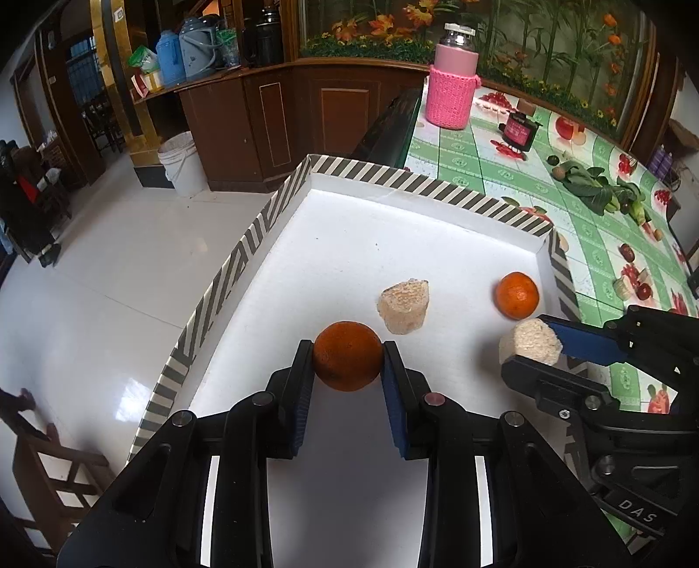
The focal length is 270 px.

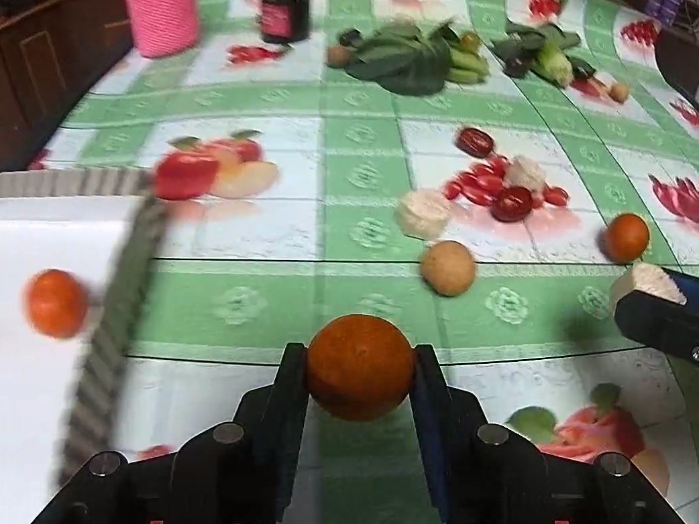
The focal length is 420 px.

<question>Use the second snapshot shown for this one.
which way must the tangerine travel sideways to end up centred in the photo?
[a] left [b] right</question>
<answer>[b]</answer>
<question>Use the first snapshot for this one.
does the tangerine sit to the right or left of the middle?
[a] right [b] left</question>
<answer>[a]</answer>
